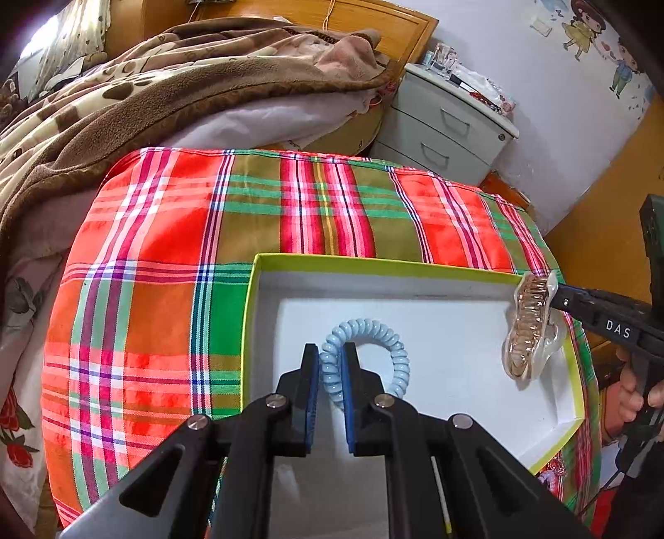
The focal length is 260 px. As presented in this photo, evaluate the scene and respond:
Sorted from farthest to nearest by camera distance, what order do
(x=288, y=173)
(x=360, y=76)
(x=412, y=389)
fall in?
1. (x=360, y=76)
2. (x=288, y=173)
3. (x=412, y=389)

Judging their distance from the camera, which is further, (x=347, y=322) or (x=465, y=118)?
(x=465, y=118)

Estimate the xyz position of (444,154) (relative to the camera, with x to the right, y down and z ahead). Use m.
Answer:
(0.377, -0.425, 0.687)

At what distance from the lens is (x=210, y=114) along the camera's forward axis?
274 millimetres

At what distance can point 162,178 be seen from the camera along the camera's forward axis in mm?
160

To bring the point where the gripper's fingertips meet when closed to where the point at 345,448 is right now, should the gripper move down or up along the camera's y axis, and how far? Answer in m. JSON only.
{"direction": "down", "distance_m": 0.049}

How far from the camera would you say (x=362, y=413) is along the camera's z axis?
70 millimetres

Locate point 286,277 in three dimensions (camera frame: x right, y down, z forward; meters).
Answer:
(-0.022, -0.004, 0.135)

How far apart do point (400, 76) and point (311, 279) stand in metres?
0.809

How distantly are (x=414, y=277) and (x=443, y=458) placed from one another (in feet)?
0.372

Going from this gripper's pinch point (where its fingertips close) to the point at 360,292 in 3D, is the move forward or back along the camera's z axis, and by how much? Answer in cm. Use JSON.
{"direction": "forward", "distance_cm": 2.4}

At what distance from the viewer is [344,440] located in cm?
11.4

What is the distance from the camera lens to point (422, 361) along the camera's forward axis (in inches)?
5.76

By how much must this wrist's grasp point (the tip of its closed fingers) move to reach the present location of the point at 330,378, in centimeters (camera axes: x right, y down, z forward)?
(0.1, 1.3, -0.5)

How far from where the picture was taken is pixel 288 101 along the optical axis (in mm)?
352

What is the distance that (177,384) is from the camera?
10.7 centimetres

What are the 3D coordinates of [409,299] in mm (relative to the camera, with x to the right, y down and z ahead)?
(55, 10, 166)

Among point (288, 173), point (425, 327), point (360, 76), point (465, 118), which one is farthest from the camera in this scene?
point (465, 118)

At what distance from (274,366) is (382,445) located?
0.078 meters

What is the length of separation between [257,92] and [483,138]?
0.666m

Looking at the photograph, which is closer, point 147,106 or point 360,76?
point 147,106

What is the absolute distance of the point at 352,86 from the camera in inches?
16.37

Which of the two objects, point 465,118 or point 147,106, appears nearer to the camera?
point 147,106

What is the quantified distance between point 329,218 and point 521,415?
8.83 inches

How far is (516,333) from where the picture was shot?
16.4 centimetres

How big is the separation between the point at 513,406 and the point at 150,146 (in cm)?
47.1

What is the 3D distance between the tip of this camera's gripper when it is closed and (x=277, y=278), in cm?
4.7
